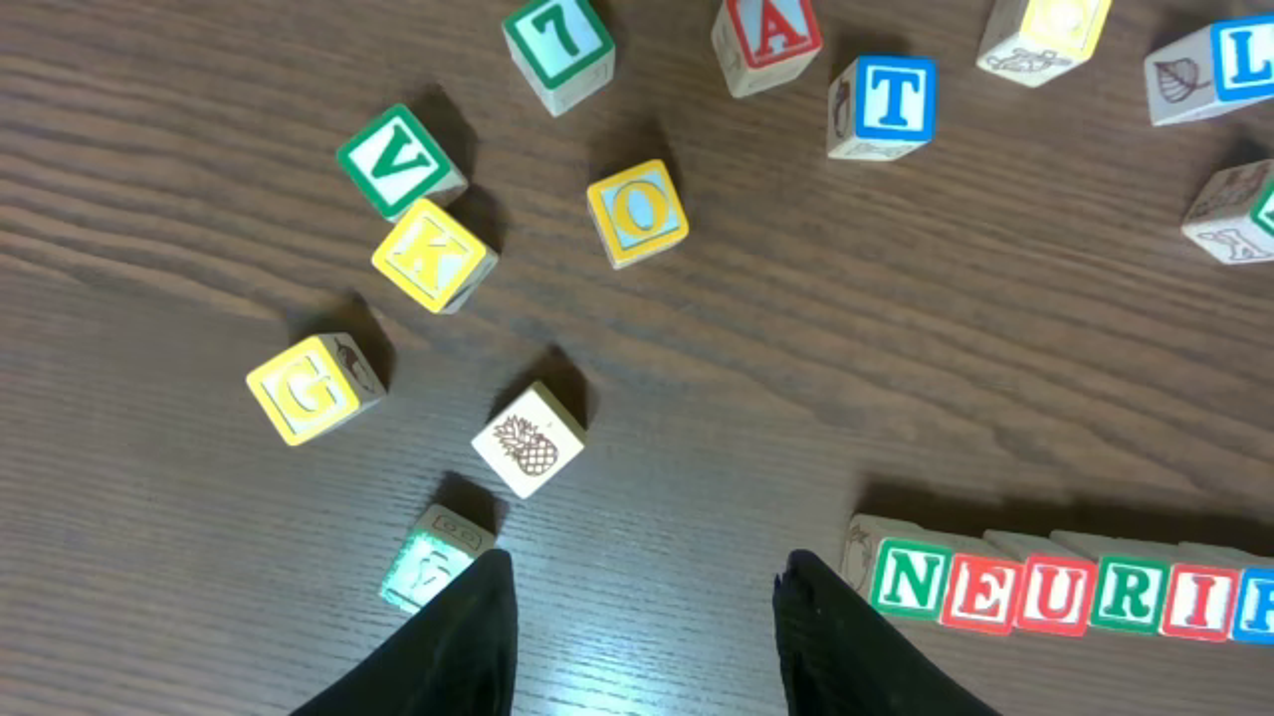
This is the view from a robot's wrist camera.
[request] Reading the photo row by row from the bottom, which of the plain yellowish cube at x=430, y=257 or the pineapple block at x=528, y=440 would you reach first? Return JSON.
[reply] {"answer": "the pineapple block"}
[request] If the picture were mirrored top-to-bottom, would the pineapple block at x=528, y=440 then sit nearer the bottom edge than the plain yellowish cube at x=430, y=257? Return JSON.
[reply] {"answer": "no"}
